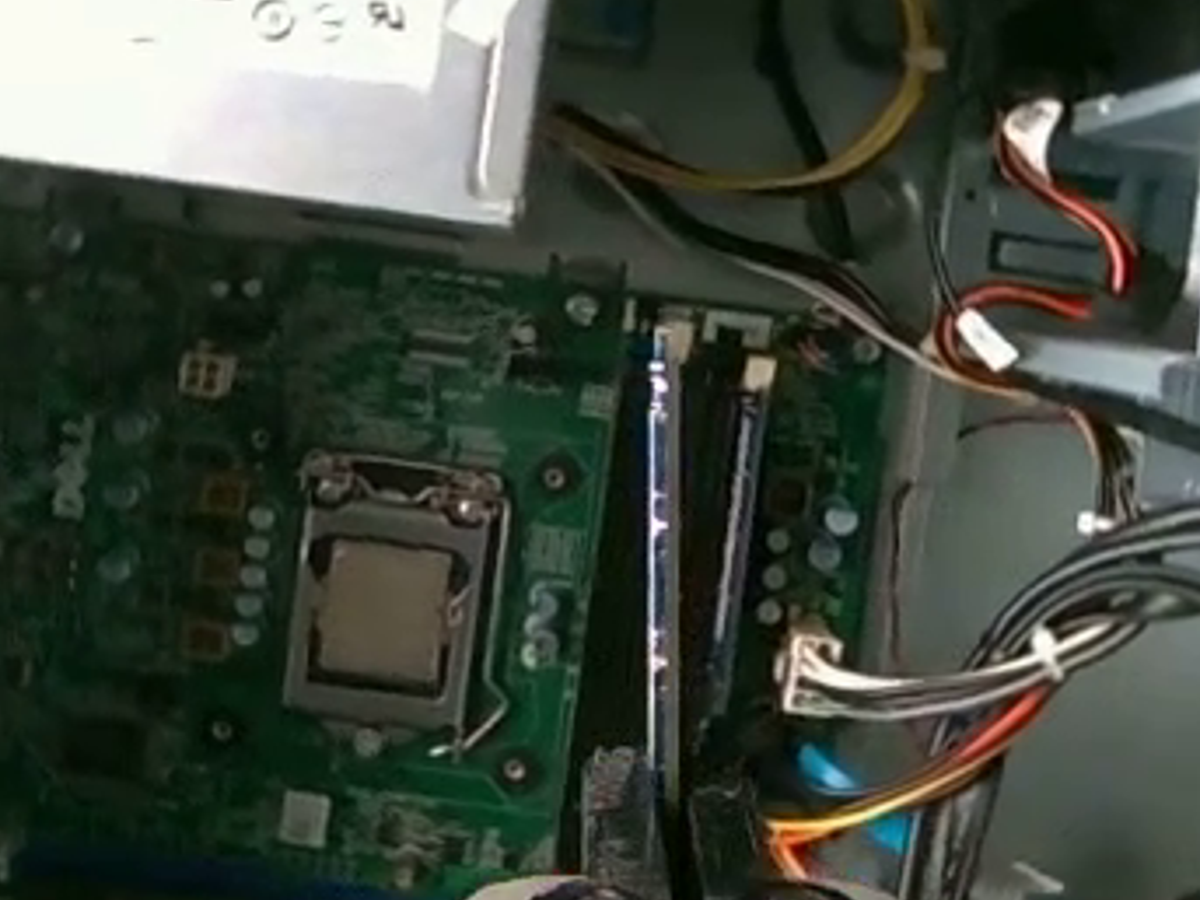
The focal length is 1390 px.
please estimate depth for the CPU socket
Report lengths in cm. Answer: 34.7 centimetres
Jaw opening for the CPU socket? Report lengths in cm. Answer: 4.6 centimetres
